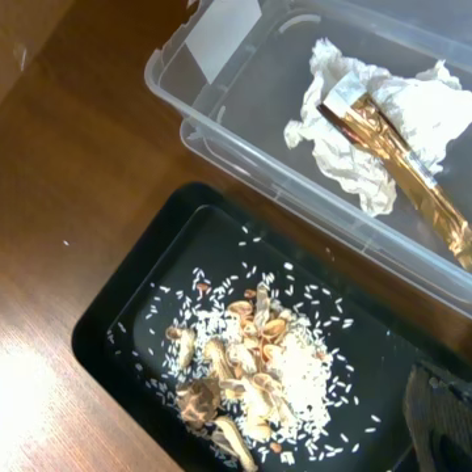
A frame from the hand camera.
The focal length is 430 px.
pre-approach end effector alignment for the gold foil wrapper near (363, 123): 12.2 centimeters to the right / 0.7 centimeters up.
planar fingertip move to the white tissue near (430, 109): 17.2 centimeters to the right / 1.8 centimeters up.
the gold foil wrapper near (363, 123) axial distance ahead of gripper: 25.9 centimeters.
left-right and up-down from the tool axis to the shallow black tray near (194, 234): 0.8 centimeters to the left / 10.0 centimeters down.
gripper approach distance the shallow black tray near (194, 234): 28.8 centimeters.
